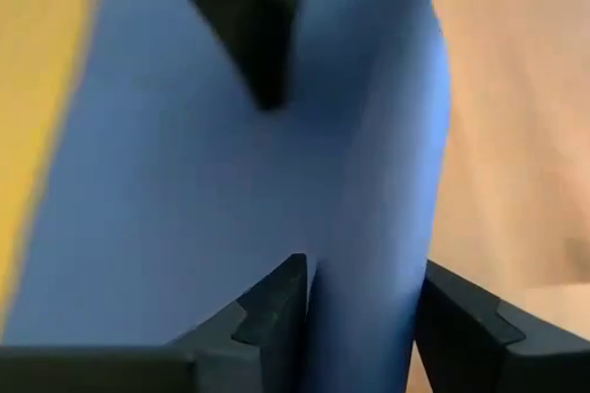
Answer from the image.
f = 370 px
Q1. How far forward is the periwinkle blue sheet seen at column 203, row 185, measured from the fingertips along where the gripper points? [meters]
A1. about 0.07 m

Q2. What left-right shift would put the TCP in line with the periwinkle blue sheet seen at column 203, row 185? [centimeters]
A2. left by 7 cm

